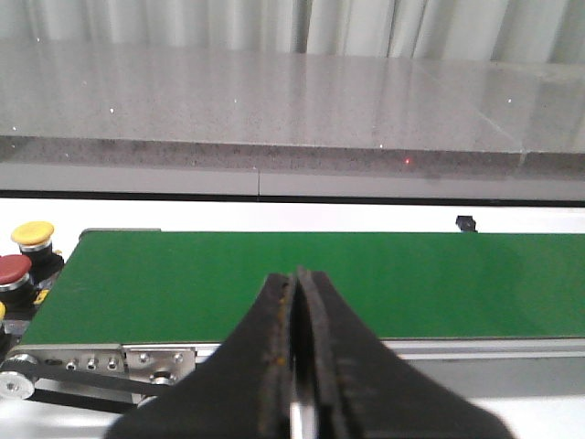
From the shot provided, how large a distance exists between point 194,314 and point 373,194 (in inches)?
14.99

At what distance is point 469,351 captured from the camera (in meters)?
0.359

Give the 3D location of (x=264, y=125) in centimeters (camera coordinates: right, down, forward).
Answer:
(-4.2, -10.9, 66.2)

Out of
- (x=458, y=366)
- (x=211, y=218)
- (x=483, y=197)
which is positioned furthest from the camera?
(x=483, y=197)

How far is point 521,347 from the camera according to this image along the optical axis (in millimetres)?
360

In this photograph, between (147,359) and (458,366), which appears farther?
(458,366)

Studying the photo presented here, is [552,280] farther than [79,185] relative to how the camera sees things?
No

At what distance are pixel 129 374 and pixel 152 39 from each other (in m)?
0.959

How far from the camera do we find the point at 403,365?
0.074 meters

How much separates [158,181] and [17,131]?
0.612 ft

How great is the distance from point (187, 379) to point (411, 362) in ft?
1.269

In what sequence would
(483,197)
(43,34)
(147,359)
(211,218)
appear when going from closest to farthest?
1. (147,359)
2. (211,218)
3. (483,197)
4. (43,34)

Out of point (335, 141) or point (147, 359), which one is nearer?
point (147, 359)

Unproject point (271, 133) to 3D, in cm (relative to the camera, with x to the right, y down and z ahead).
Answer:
(-3.2, -9.4, 63.7)

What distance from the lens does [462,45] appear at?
1.192 m

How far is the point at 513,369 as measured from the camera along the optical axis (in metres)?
0.417

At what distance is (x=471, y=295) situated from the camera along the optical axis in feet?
1.298

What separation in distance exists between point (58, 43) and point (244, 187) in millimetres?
729

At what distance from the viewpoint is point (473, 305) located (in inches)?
15.12

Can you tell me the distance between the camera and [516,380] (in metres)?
0.407

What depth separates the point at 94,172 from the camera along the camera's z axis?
62.5 cm

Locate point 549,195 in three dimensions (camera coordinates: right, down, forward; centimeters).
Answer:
(38.9, -0.6, 68.5)

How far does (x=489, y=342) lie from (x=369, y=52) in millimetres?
970
